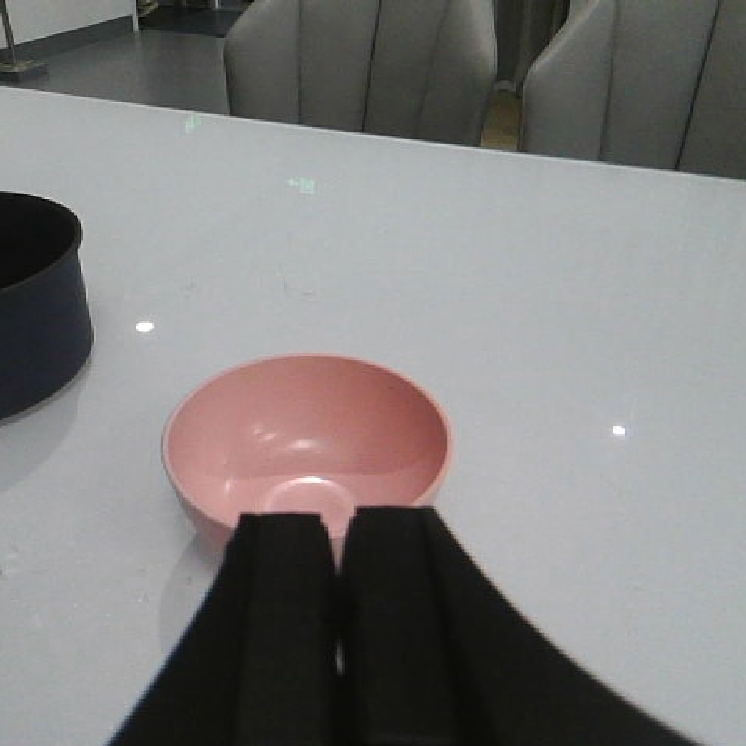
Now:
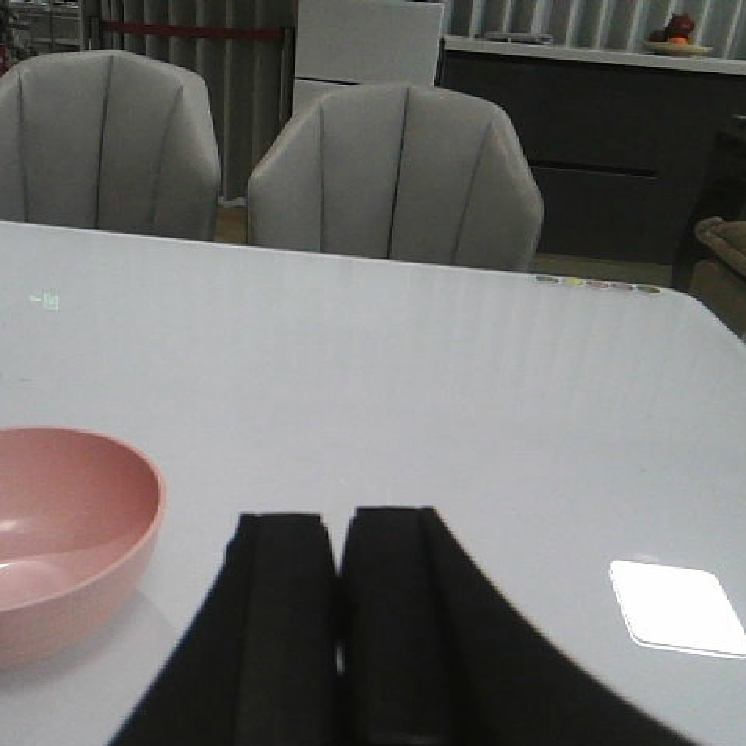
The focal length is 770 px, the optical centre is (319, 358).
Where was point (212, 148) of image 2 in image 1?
[490, 37]
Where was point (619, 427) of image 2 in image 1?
out of view
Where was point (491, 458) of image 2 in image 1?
out of view
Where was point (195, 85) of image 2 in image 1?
out of view
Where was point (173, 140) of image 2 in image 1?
[448, 29]
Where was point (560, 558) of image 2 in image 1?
out of view
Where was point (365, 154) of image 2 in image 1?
[667, 39]
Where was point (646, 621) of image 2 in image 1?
out of view
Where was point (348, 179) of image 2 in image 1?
[643, 69]
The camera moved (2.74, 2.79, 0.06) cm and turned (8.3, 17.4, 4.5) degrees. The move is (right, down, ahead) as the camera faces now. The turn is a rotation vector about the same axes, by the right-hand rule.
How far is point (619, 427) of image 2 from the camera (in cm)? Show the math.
Match in image 1: out of view, so can't triangulate
Estimated depth ~ 57.4 cm
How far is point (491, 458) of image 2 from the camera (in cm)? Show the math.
Match in image 1: out of view, so can't triangulate
Estimated depth ~ 52.0 cm
